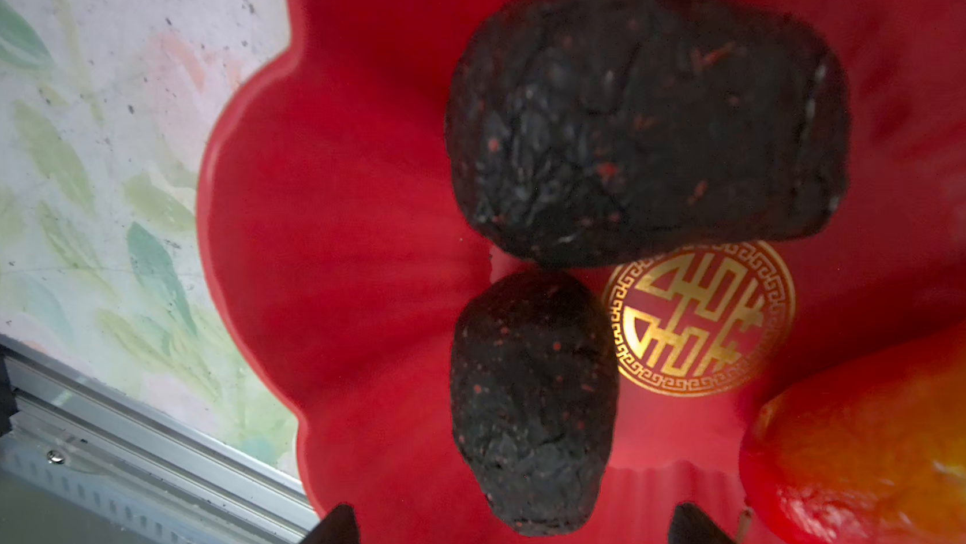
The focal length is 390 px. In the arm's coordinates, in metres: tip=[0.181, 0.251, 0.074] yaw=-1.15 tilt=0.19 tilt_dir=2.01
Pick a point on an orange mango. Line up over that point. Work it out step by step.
Orange mango: pixel (916, 434)
Going straight down, the gripper lands at: (523, 489)
Error right in the picture ≈ 0.091 m
Error up in the picture ≈ 0.020 m
Picture right, in the arm's axes = (cos(yaw), sin(yaw)) = (cos(-1.15), sin(-1.15)) = (0.408, -0.913)
Picture up, in the arm's axes = (-sin(yaw), cos(yaw)) = (0.913, 0.408)
Move = error right * picture right + error up * picture up = 0.091 * (0.408, -0.913) + 0.020 * (0.913, 0.408) = (0.055, -0.075) m
Target = tip + move = (0.181, 0.251) + (0.055, -0.075) = (0.236, 0.176) m
Distance to move = sqrt(0.055^2 + (-0.075)^2) = 0.093 m
Lined up before the move (within 0.02 m)? 0.093 >= 0.02, so no
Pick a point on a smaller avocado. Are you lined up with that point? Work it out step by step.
Smaller avocado: pixel (534, 406)
Going straight down, the gripper lands at: (523, 489)
Error right in the picture ≈ 0.002 m
Error up in the picture ≈ 0.026 m
Picture right, in the arm's axes = (cos(yaw), sin(yaw)) = (cos(-1.15), sin(-1.15)) = (0.408, -0.913)
Picture up, in the arm's axes = (-sin(yaw), cos(yaw)) = (0.913, 0.408)
Move = error right * picture right + error up * picture up = 0.002 * (0.408, -0.913) + 0.026 * (0.913, 0.408) = (0.025, 0.009) m
Target = tip + move = (0.181, 0.251) + (0.025, 0.009) = (0.206, 0.260) m
Distance to move = sqrt(0.025^2 + 0.009^2) = 0.027 m
Lined up (within 0.02 m)? 0.027 >= 0.02, so no
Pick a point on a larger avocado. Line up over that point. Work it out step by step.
Larger avocado: pixel (649, 119)
Going straight down, the gripper lands at: (523, 489)
Error right in the picture ≈ 0.018 m
Error up in the picture ≈ 0.084 m
Picture right, in the arm's axes = (cos(yaw), sin(yaw)) = (cos(-1.15), sin(-1.15)) = (0.408, -0.913)
Picture up, in the arm's axes = (-sin(yaw), cos(yaw)) = (0.913, 0.408)
Move = error right * picture right + error up * picture up = 0.018 * (0.408, -0.913) + 0.084 * (0.913, 0.408) = (0.084, 0.018) m
Target = tip + move = (0.181, 0.251) + (0.084, 0.018) = (0.265, 0.269) m
Distance to move = sqrt(0.084^2 + 0.018^2) = 0.086 m
Lined up before the move (within 0.02 m)? 0.086 >= 0.02, so no
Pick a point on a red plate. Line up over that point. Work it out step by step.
Red plate: pixel (343, 237)
Going straight down, the gripper lands at: (523, 489)
Error right in the picture ≈ -0.053 m
Error up in the picture ≈ 0.055 m
Picture right, in the arm's axes = (cos(yaw), sin(yaw)) = (cos(-1.15), sin(-1.15)) = (0.408, -0.913)
Picture up, in the arm's axes = (-sin(yaw), cos(yaw)) = (0.913, 0.408)
Move = error right * picture right + error up * picture up = -0.053 * (0.408, -0.913) + 0.055 * (0.913, 0.408) = (0.029, 0.071) m
Target = tip + move = (0.181, 0.251) + (0.029, 0.071) = (0.210, 0.322) m
Distance to move = sqrt(0.029^2 + 0.071^2) = 0.077 m
Lined up before the move (within 0.02 m)? 0.077 >= 0.02, so no
